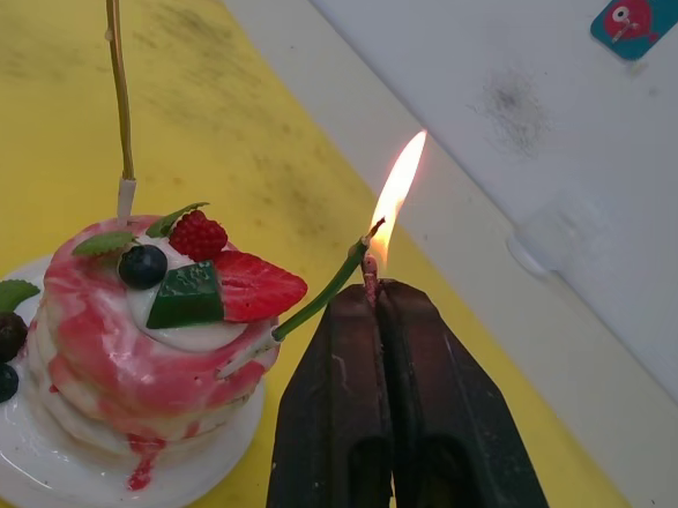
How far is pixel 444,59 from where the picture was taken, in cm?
~65.4 centimetres.

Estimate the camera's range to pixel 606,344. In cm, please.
~55.3 centimetres.

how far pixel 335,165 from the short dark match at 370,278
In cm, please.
~33.0 centimetres.

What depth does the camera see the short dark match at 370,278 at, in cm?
~10.3 centimetres.

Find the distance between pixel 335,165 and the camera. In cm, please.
~42.1 centimetres.

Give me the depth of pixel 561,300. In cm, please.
~56.0 centimetres.

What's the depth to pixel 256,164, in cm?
~35.4 centimetres.

